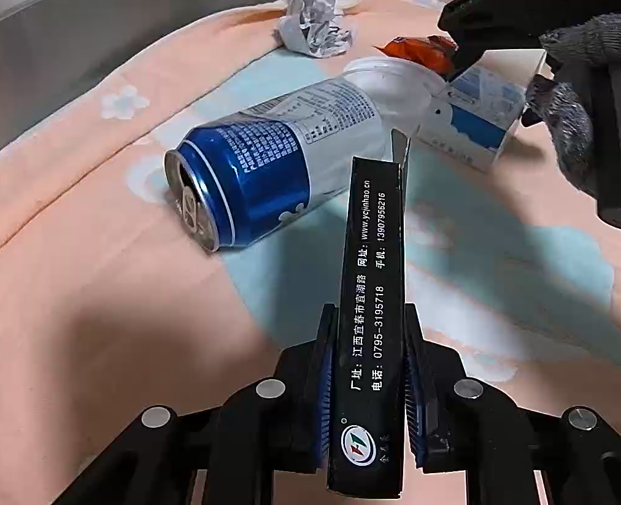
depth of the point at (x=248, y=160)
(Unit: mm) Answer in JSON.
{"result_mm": 161}
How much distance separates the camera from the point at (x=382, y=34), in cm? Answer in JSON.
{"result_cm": 42}
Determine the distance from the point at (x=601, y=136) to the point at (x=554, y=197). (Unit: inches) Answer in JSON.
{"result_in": 6}
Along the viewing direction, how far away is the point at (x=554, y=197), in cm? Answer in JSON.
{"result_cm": 25}
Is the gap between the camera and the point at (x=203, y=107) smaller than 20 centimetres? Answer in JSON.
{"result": false}
